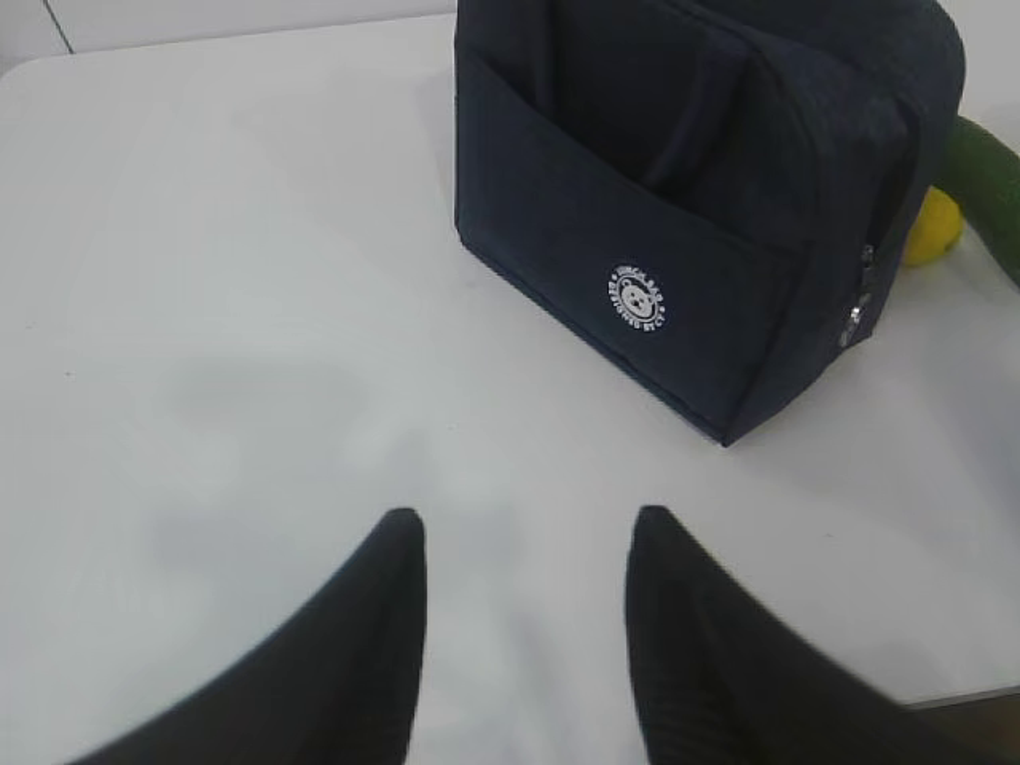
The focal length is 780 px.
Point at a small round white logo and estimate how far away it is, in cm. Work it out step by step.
Location: (638, 300)
Edge pixels: (612, 274), (662, 323)
Size in the image = sqrt((662 - 612)^2 + (323 - 274)^2) = 70 px
Actual size: about 3.3 cm
Distance from the camera = focal length * actual size / size in the image = 780 * 3.3 / 70 = 36.8 cm
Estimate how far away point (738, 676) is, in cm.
7.4
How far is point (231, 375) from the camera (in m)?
0.447
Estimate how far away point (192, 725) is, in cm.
6.6
